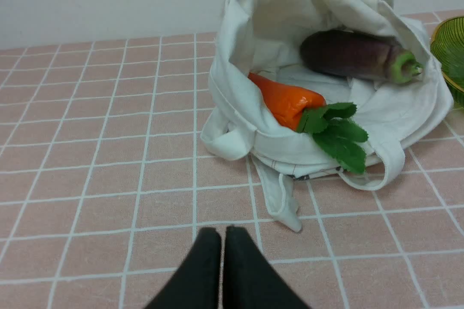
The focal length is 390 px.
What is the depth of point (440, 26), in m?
0.429
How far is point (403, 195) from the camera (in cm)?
30.4
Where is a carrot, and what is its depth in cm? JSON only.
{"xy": [285, 101], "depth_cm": 31.2}
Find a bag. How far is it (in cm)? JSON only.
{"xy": [388, 111], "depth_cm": 35.0}
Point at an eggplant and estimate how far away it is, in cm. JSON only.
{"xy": [346, 54], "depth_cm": 38.7}
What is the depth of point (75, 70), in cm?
48.9
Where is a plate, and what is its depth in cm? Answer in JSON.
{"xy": [449, 39], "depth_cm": 42.9}
